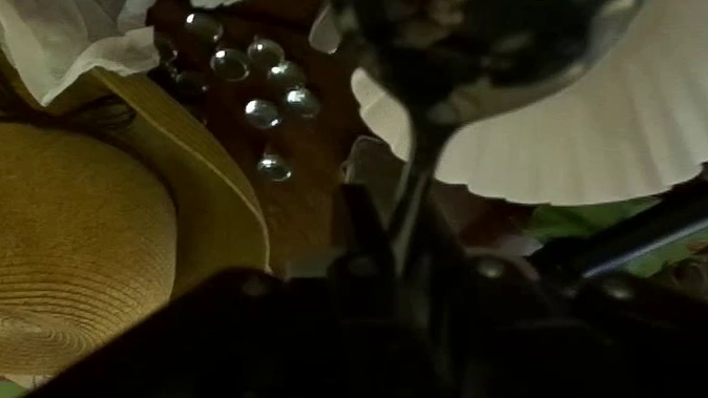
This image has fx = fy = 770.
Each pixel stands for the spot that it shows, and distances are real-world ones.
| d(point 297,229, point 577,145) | 22.5 cm |
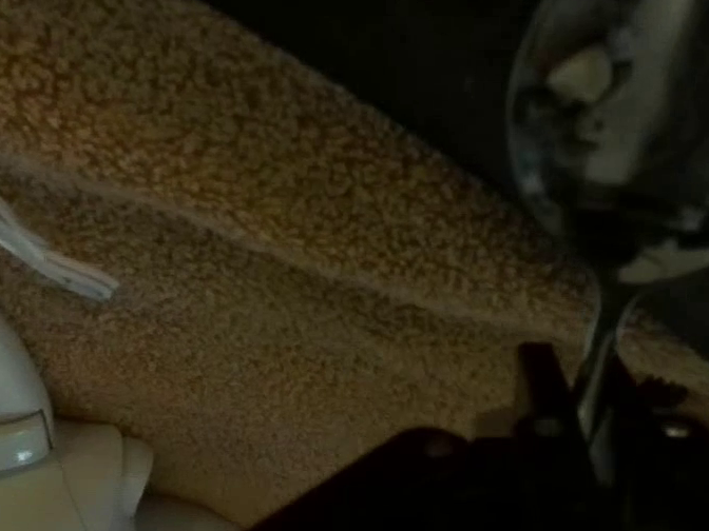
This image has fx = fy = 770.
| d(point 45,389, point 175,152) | 11.9 cm |
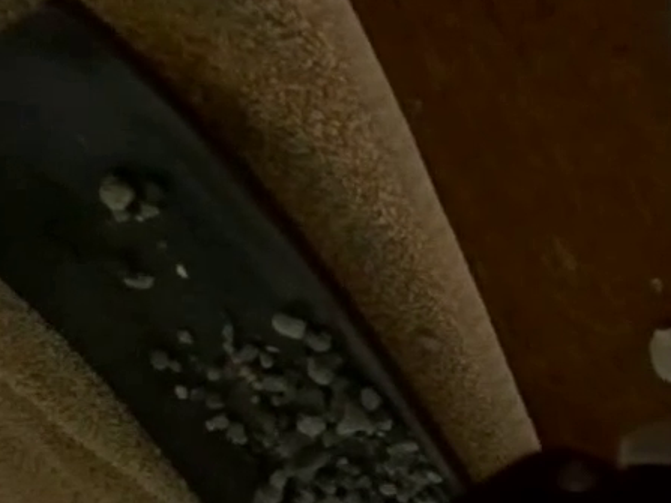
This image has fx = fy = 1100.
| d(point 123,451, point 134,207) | 9.9 cm |
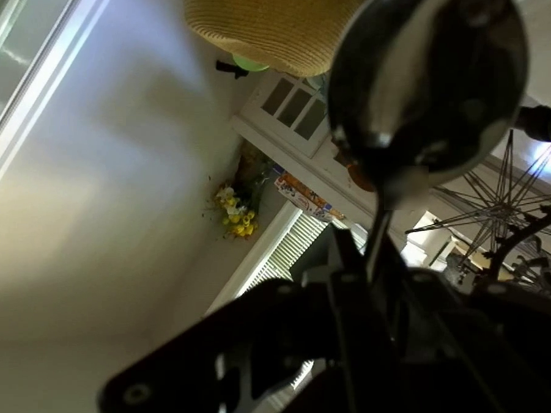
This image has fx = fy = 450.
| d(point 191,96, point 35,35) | 65.9 cm |
